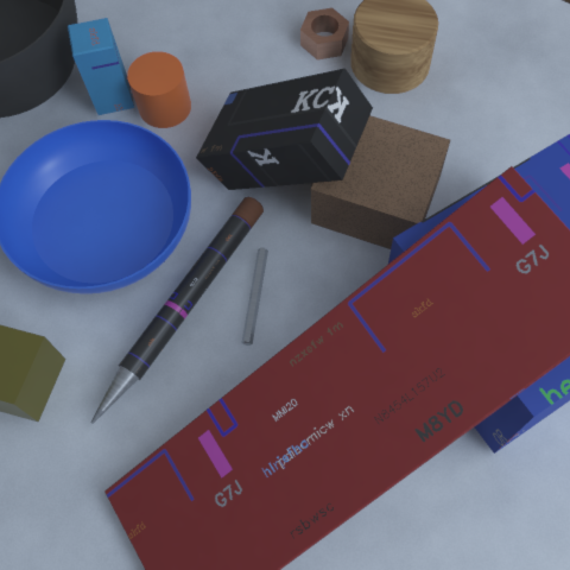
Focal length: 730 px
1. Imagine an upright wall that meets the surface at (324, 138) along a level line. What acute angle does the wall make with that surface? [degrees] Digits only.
35
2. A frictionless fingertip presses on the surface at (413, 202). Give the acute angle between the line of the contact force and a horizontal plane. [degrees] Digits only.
90
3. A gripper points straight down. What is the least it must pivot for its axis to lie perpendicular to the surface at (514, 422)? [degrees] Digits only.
90
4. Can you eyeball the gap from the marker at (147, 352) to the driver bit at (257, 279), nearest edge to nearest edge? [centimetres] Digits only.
1
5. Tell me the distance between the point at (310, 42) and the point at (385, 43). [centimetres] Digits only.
5
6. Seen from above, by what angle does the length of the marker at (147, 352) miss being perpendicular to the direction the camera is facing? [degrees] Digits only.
58
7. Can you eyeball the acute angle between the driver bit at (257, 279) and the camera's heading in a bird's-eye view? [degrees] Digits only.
12
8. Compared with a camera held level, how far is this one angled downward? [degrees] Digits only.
65
